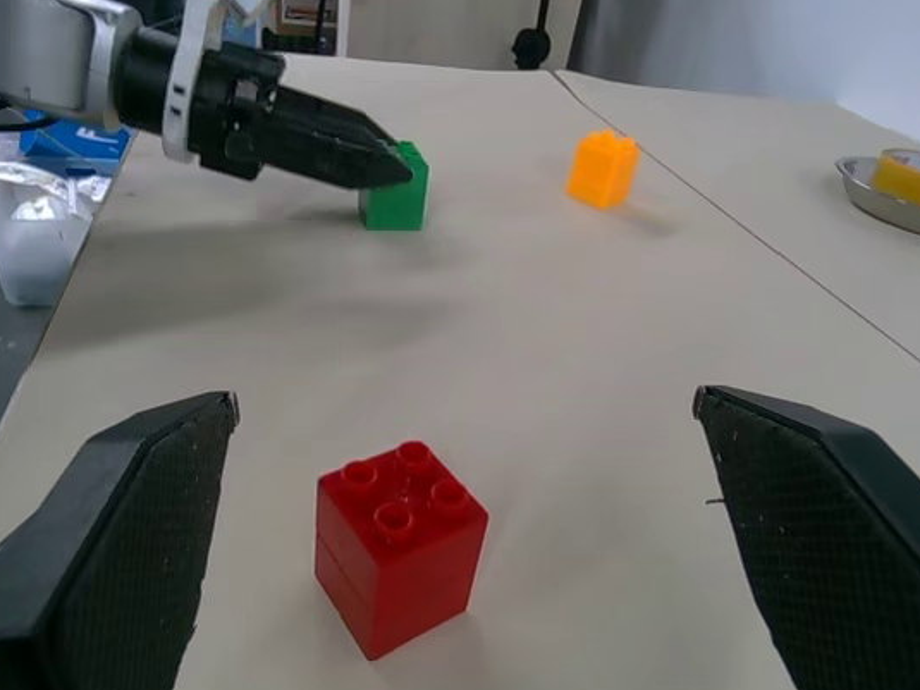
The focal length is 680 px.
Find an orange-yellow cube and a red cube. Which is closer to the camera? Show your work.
Orange-yellow cube: at (607, 159), depth ≈ 43.9 cm
Red cube: at (401, 529), depth ≈ 15.3 cm
Comparison: 15.3 < 43.9
Closer to the camera: red cube
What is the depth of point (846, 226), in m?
0.49
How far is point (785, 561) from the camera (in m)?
0.08
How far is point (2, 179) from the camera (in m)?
1.38
